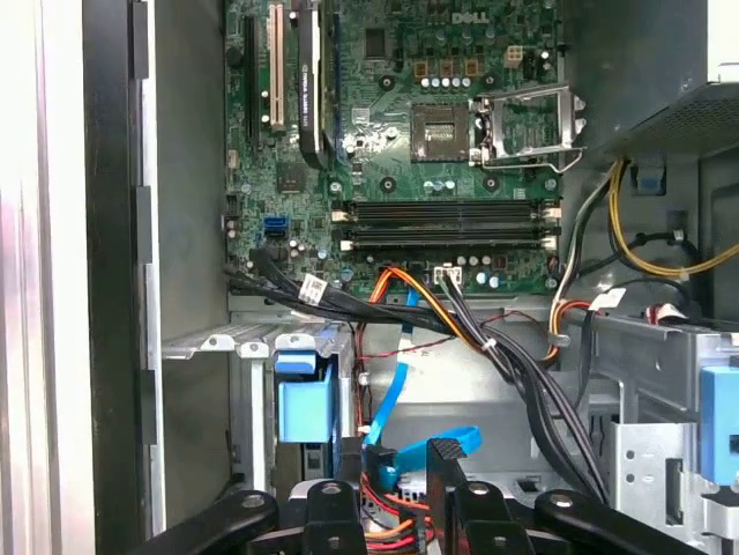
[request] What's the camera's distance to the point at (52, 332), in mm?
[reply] 366 mm
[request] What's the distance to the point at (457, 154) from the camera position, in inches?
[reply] 13.0 in
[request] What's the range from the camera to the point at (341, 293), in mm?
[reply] 271 mm
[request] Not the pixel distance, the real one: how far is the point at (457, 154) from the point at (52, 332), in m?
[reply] 0.348 m
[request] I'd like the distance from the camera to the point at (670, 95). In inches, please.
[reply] 8.5 in
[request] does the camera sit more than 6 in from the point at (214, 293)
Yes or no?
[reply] yes
